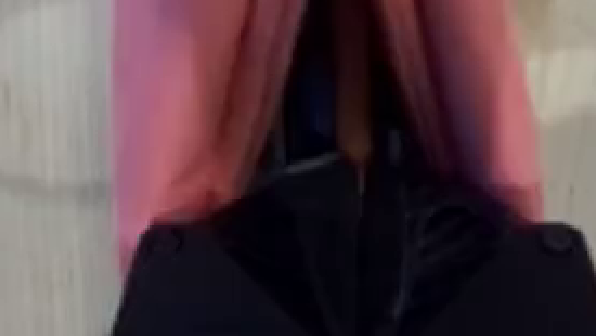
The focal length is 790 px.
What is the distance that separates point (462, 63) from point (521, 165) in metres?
0.025

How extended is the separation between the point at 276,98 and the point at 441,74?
35 millimetres

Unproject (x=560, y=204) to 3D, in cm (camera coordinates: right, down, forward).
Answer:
(8.6, 1.2, 25.5)

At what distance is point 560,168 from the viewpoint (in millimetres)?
248

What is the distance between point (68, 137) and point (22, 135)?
0.014 metres

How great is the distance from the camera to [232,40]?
161mm

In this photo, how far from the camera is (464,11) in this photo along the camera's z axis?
159 mm

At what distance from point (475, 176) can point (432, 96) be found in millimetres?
19

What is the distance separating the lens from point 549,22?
22.5 cm

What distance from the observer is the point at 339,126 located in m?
0.173

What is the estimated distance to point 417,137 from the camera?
0.553 feet

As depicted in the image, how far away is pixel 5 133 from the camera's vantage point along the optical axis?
0.247 m

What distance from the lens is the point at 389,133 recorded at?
0.172 meters

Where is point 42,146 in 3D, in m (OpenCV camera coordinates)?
(-0.078, -0.007, 0.249)

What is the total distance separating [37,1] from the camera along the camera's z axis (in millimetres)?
227

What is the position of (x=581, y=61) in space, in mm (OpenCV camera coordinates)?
(85, -32, 230)

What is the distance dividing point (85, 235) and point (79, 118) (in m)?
0.042

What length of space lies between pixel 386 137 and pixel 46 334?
167mm
